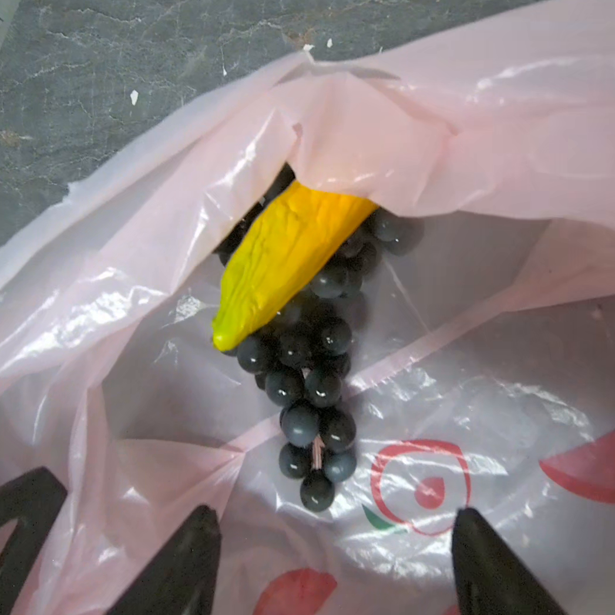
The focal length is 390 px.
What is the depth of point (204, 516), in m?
0.089
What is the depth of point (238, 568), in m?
0.218
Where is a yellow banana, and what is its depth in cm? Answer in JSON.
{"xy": [308, 221], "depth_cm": 13.0}
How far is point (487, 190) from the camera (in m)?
0.111
